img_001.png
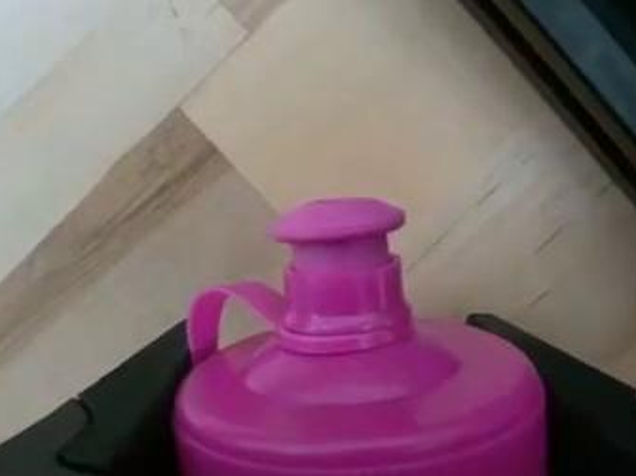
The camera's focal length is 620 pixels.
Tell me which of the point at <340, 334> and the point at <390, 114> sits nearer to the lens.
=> Of the point at <340, 334> and the point at <390, 114>, nearest the camera position is the point at <340, 334>.
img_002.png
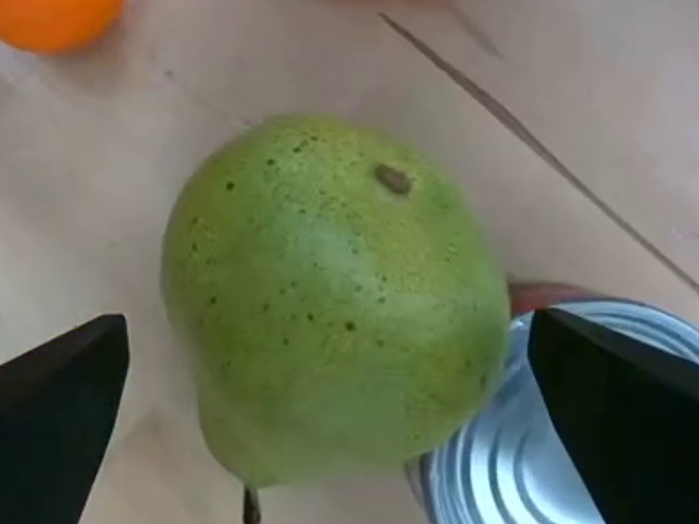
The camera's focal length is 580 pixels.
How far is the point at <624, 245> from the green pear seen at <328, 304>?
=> In the real scene, the point at <624, 245> and the green pear seen at <328, 304> are separated by 116 mm, point to point.
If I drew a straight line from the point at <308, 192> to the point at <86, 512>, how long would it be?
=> The Euclidean distance from the point at <308, 192> to the point at <86, 512> measures 127 mm.
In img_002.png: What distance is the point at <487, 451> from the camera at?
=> Relative to the camera, the point at <487, 451> sits at a depth of 145 mm.
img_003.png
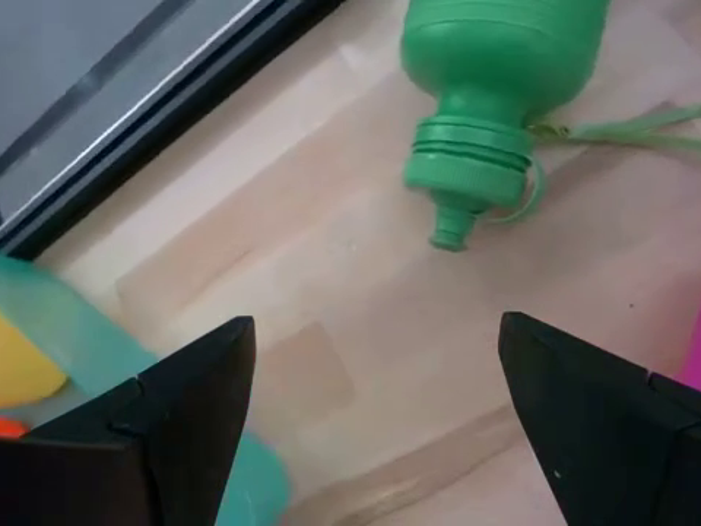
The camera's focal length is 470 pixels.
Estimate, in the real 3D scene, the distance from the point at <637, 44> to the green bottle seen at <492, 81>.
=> Measured point to point, the point at <637, 44> and the green bottle seen at <492, 81> are 90 mm apart.
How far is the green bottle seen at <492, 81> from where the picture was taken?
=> The camera sees the green bottle seen at <492, 81> at a depth of 168 mm.
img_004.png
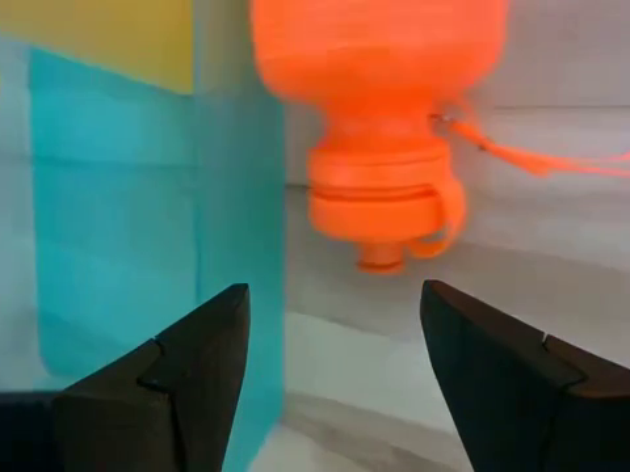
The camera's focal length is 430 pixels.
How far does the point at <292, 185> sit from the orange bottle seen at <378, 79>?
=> The 3D distance between the orange bottle seen at <378, 79> and the point at <292, 185> comes to 78 mm.
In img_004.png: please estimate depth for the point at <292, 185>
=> Looking through the camera, the point at <292, 185> is about 186 mm away.
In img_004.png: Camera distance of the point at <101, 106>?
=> The range from the camera to the point at <101, 106> is 224 mm.
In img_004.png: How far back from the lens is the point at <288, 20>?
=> The point at <288, 20> sits 118 mm from the camera.
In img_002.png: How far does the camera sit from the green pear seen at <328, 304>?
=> The green pear seen at <328, 304> appears at a camera distance of 103 mm.
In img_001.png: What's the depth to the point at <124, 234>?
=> The camera sees the point at <124, 234> at a depth of 117 mm.
